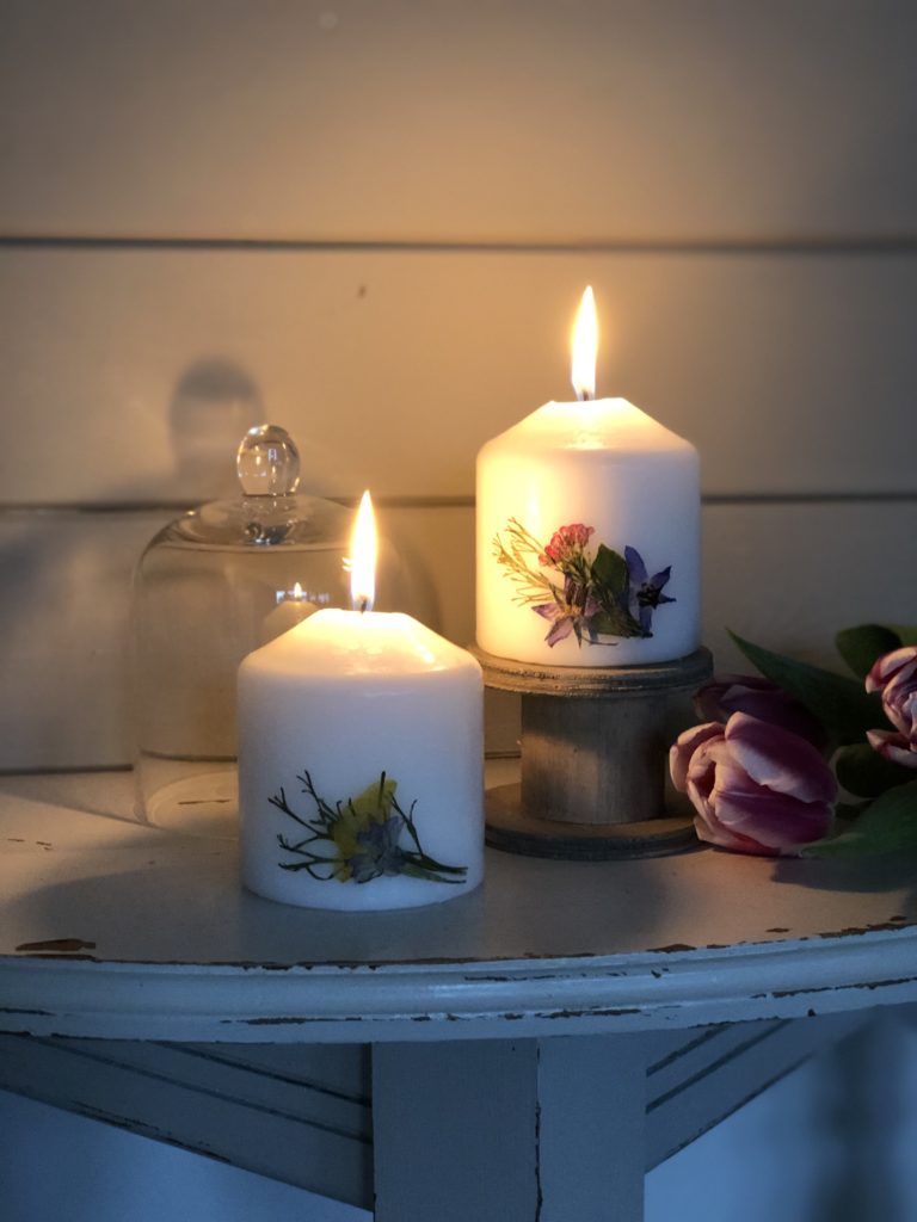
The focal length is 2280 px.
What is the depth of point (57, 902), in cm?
68.1
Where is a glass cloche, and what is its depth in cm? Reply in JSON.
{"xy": [223, 623], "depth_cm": 80.4}
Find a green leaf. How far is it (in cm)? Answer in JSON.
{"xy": [820, 693], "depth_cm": 76.0}
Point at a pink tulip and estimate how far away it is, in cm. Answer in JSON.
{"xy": [754, 785], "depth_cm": 70.3}
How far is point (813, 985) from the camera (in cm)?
64.2
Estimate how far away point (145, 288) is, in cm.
82.5
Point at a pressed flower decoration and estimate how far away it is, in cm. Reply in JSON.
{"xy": [361, 838], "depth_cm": 65.6}
